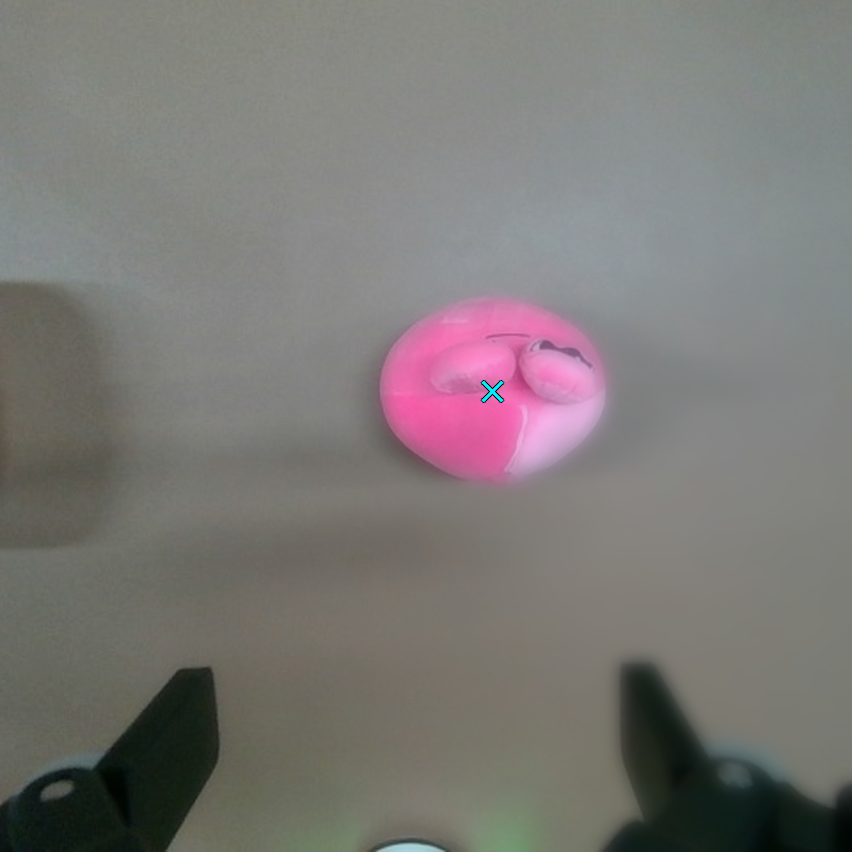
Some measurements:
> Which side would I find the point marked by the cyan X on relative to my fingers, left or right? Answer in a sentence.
To reach the point marked by the cyan X, the hand has to go right.
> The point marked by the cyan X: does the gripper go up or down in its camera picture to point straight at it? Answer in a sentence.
Per the wrist feed, pointing the jaws at the point marked by the cyan X needs a move up.
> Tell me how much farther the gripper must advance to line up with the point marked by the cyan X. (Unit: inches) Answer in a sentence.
The remaining forward travel before the fingers are even with the point marked by the cyan X is 14 inches.
